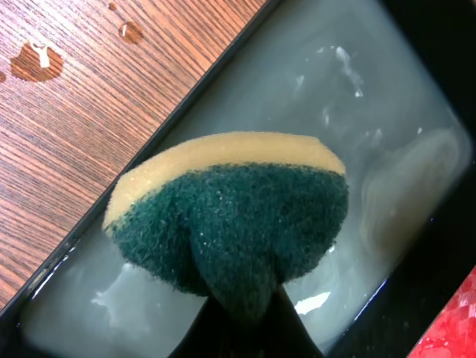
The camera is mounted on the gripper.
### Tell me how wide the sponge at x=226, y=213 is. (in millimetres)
That'd be about 48 millimetres.

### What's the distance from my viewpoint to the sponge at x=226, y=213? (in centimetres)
It's about 7.2 centimetres away.

